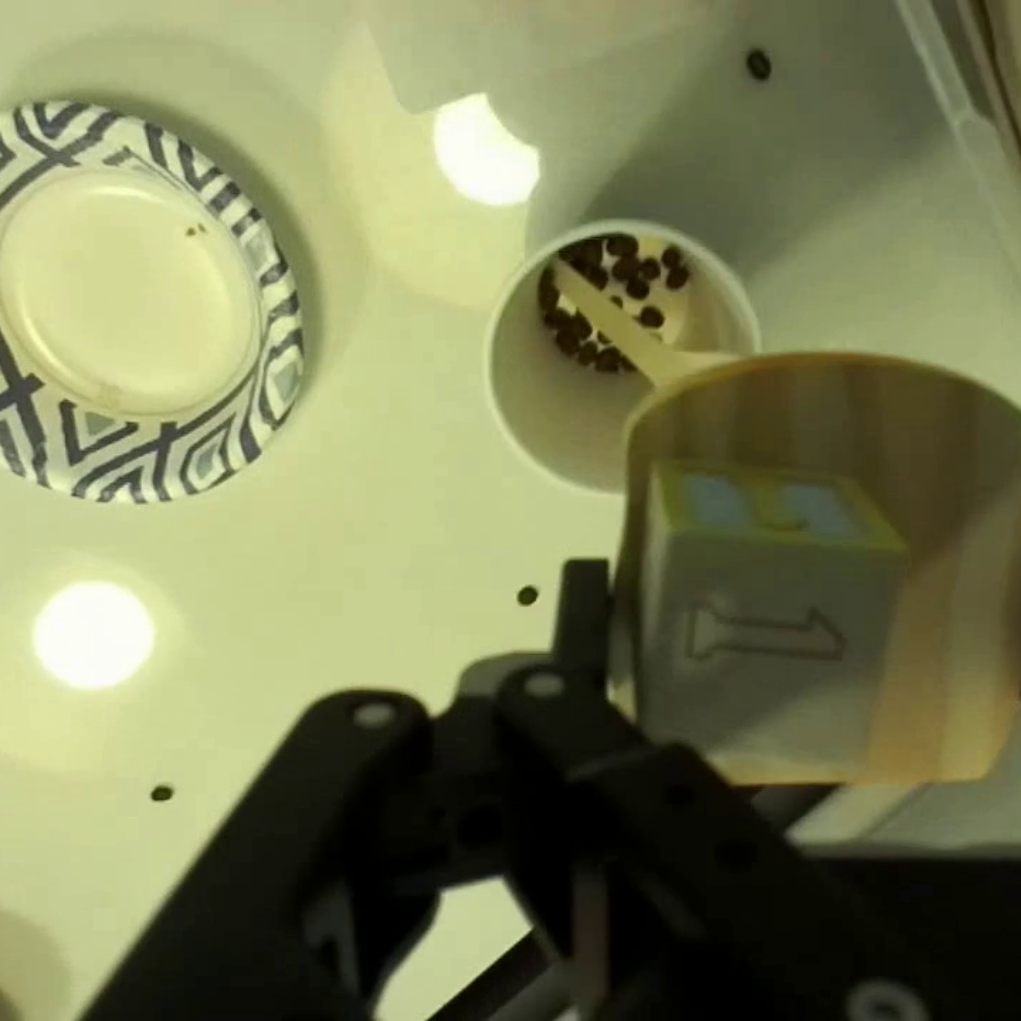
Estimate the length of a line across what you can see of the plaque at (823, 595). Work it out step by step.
Physical span ≈ 6.3 cm
Edges: (812, 782), (838, 354)
Span in pixels = √((838 - 812)² + (782 - 354)²) = 429 px
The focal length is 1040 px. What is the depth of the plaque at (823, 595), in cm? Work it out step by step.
Depth = focal length × physical span / span in pixels = 1040 × 6.3 / 429 = 15.3 cm
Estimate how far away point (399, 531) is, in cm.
46.9
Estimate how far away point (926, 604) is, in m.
0.160
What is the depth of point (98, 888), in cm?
55.1
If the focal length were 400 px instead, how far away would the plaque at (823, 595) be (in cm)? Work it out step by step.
Depth = focal length × physical span / span in pixels = 400 × 6.3 / 429 = 5.9 cm
